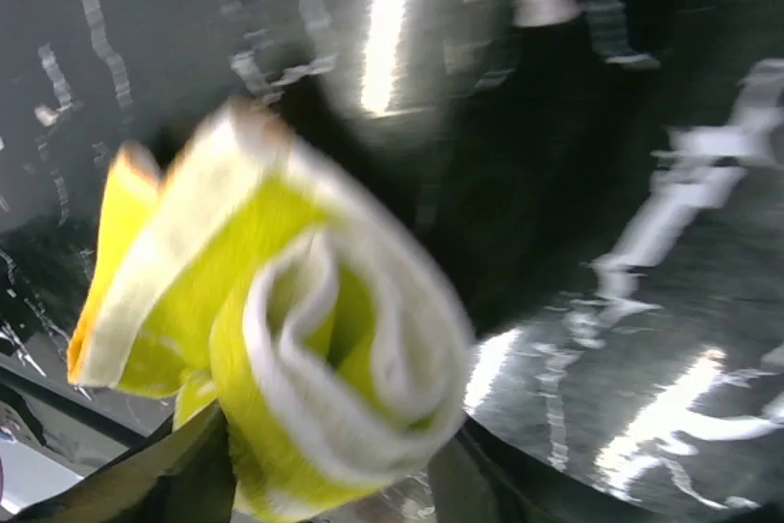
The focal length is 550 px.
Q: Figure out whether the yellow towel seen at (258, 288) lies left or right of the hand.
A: left
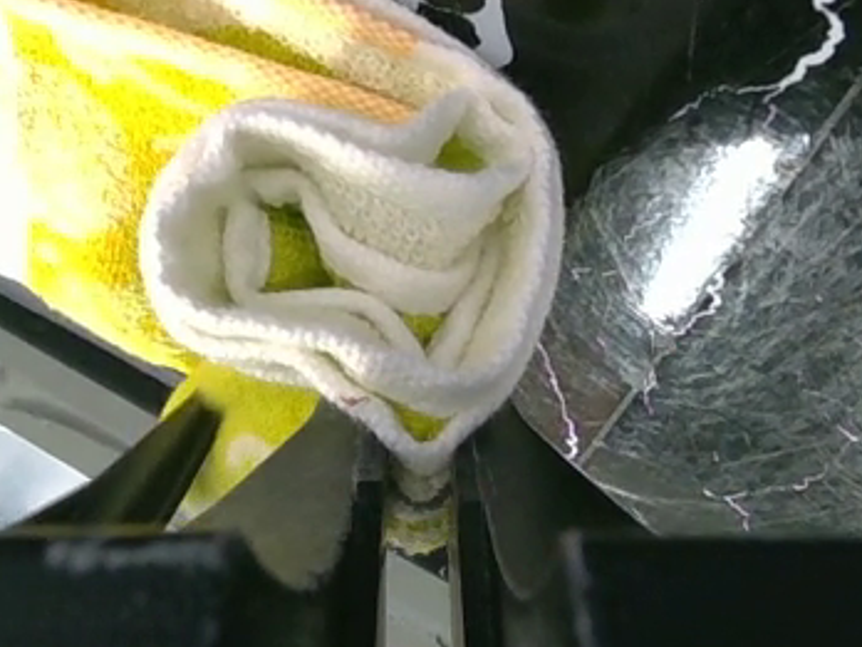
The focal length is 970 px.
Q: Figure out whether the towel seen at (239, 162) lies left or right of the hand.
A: left
